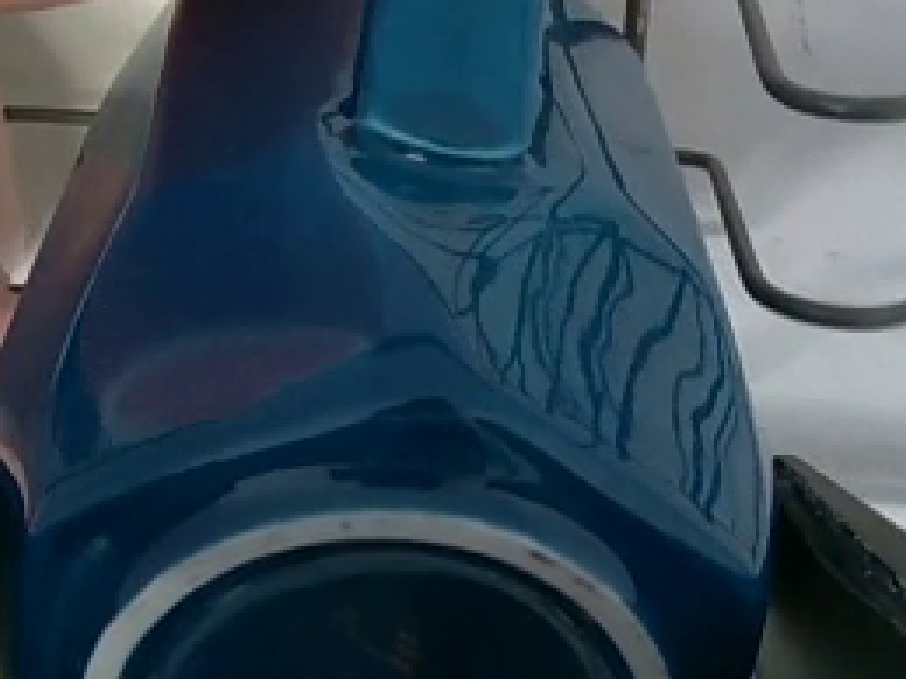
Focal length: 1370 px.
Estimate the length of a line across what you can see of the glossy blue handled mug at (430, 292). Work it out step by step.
True size ≈ 6.2 cm
Edge pixels: (1, 360), (702, 249)
Size in the image = sqrt((702 - 1)^2 + (360 - 249)^2) = 710 px
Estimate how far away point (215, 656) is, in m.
0.103
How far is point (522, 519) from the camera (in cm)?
9.8
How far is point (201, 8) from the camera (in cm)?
14.7
